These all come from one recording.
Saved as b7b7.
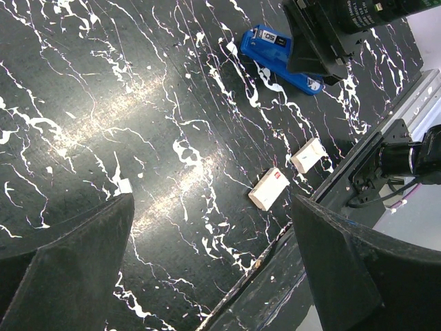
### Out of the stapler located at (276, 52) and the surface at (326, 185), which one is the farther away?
The surface at (326, 185)

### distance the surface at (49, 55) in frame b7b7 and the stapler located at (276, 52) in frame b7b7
26.9cm

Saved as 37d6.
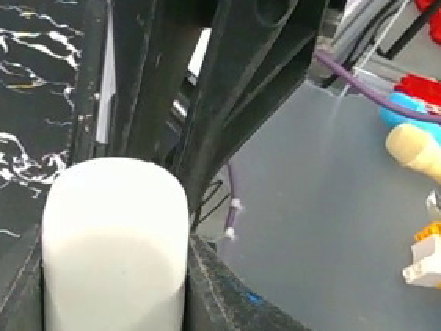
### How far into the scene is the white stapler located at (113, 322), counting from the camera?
11.6cm

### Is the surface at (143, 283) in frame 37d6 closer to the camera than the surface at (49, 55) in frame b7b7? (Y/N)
Y

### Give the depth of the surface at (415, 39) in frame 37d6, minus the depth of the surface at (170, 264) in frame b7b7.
255.6cm

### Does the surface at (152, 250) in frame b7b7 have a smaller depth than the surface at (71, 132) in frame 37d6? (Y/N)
Y

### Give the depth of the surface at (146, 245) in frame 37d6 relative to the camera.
11.1cm

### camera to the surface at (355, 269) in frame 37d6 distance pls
66.5cm

